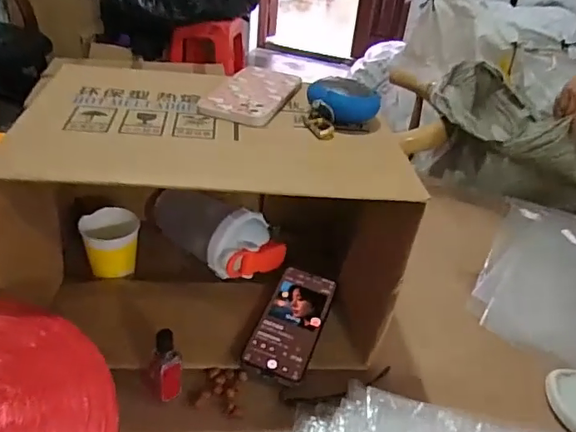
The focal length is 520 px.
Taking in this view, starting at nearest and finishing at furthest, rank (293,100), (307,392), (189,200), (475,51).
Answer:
(307,392)
(293,100)
(189,200)
(475,51)

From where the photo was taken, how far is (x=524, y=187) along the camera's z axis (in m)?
1.087

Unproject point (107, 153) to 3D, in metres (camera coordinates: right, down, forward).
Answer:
(-0.171, -0.060, 0.492)

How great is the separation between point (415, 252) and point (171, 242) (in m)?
0.379

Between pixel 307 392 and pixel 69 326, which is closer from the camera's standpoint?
pixel 69 326

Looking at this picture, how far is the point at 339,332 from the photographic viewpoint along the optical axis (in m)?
0.632

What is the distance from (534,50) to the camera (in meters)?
2.584

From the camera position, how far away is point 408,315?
2.262 feet

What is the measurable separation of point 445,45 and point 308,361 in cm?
230.4

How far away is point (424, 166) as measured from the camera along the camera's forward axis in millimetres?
1362

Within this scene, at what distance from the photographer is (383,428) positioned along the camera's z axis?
51.0 centimetres

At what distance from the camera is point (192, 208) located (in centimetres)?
73.0

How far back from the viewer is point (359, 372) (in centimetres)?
60.4

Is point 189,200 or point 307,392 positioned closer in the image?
point 307,392

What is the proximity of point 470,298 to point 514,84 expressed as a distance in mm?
2077

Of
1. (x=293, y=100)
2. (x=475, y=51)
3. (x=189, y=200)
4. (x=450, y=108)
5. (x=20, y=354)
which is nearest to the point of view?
(x=20, y=354)

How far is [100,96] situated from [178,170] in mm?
197

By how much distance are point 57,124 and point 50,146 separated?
0.051 m

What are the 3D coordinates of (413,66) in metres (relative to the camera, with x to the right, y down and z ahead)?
(0.605, -0.724, 2.506)

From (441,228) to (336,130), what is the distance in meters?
0.422

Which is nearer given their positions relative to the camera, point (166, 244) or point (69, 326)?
point (69, 326)

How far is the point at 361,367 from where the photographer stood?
609mm

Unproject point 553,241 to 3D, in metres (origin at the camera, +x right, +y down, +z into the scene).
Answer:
(0.454, 0.043, 0.887)
